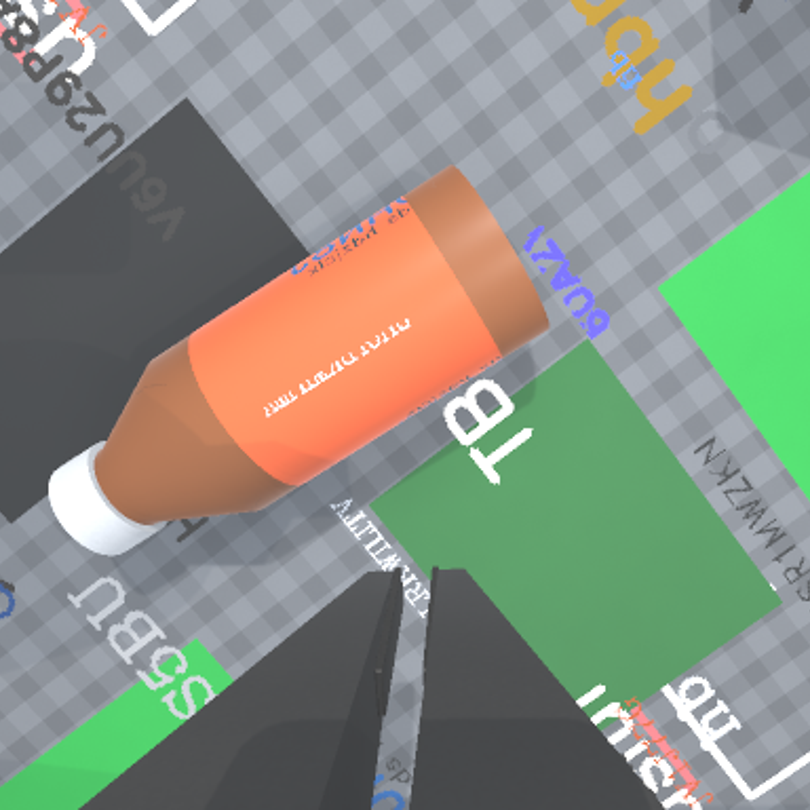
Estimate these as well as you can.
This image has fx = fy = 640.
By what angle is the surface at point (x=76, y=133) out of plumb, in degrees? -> roughly 90 degrees
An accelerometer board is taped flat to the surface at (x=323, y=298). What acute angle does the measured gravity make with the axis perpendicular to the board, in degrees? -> roughly 27 degrees
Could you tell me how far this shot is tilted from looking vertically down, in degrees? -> roughly 9 degrees
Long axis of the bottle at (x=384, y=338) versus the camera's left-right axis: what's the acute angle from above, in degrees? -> roughly 33 degrees
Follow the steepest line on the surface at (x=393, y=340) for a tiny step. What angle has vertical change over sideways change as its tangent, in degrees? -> roughly 14 degrees
